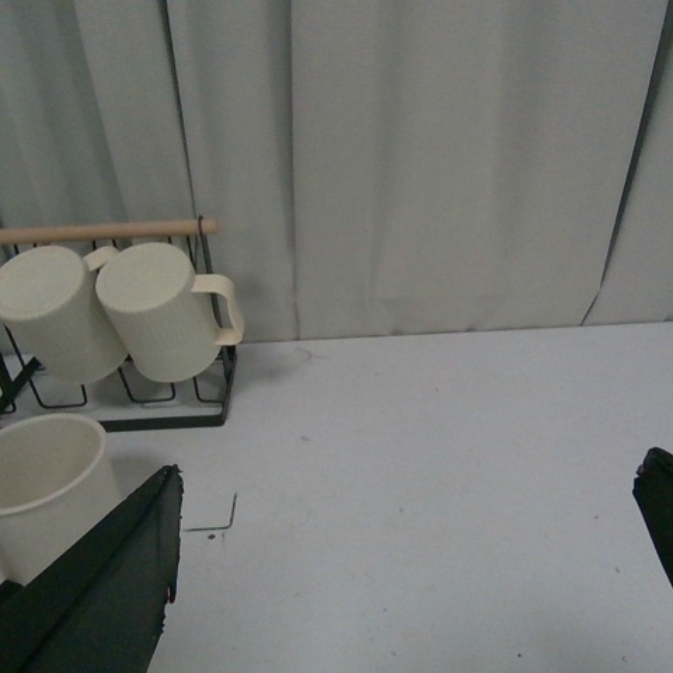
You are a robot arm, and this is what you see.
Does the cup at x=154, y=300 measure less than 7 cm from side to side? Answer: No.
camera to the cup at x=154, y=300 distance pls Answer: 41.8 cm.
